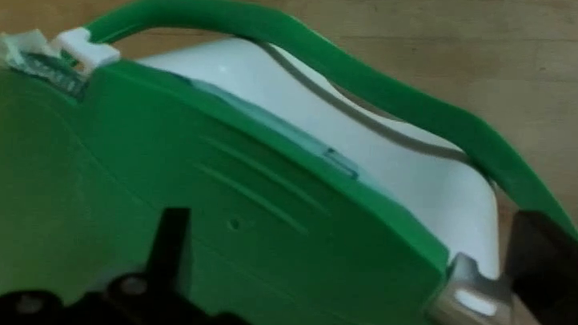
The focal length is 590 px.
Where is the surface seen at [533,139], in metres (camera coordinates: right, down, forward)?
(0.147, -0.014, 0.372)

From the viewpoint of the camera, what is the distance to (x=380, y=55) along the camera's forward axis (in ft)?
1.26

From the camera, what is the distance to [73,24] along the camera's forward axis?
454 mm

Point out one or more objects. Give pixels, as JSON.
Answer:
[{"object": "pale clip", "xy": [475, 304]}, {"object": "lid", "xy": [238, 195]}]

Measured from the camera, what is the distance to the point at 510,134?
37.6cm

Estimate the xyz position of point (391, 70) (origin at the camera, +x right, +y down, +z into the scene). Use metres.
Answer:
(0.065, -0.059, 0.385)

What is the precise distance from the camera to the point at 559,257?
0.14 m

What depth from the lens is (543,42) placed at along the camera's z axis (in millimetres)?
351

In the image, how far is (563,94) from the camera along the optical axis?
0.36 m

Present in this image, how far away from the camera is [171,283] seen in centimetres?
12.1

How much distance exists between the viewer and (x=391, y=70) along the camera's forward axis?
38.6 cm
